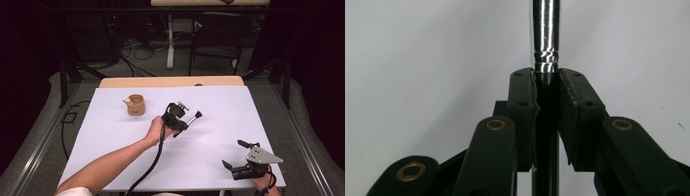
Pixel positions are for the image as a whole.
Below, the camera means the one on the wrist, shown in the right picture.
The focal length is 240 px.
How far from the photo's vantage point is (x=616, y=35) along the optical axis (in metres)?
0.18

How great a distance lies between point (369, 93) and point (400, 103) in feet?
0.07

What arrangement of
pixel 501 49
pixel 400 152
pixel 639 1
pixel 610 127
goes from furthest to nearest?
pixel 639 1 → pixel 501 49 → pixel 400 152 → pixel 610 127

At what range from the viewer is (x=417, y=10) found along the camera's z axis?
0.17 metres

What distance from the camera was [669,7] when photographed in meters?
0.19

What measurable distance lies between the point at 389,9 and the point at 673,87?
21.6 cm

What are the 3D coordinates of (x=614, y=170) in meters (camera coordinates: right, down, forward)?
(0.026, 0.019, 0.062)

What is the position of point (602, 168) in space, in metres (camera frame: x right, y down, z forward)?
(0.026, 0.022, 0.073)

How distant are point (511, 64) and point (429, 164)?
11.4cm

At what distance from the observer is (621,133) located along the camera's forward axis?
67 mm

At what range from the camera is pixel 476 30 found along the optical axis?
0.17 m

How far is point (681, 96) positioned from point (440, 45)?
0.18 metres

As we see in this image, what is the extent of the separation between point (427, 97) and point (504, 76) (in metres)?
0.05

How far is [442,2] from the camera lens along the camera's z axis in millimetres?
172

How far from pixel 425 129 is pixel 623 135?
12.4cm

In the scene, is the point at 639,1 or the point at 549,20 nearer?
the point at 549,20

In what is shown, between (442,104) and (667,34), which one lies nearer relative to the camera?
(442,104)

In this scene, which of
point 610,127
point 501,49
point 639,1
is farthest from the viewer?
point 639,1

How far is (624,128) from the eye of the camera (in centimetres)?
7.0

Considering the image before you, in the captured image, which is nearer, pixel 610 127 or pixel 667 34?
pixel 610 127

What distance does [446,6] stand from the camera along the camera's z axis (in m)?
0.17

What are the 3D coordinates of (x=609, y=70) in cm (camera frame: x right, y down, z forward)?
(6.8, -2.0, 17.3)

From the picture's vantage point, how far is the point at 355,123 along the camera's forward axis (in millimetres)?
150
